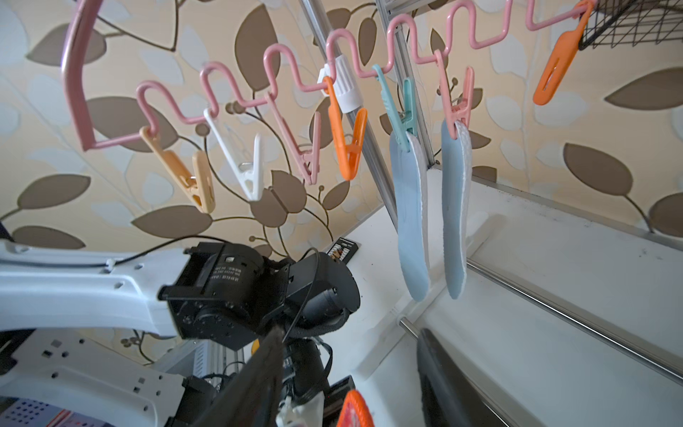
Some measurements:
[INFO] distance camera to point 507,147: 20.9 inches
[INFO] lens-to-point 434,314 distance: 17.2 inches
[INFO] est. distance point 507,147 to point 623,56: 8.9 inches
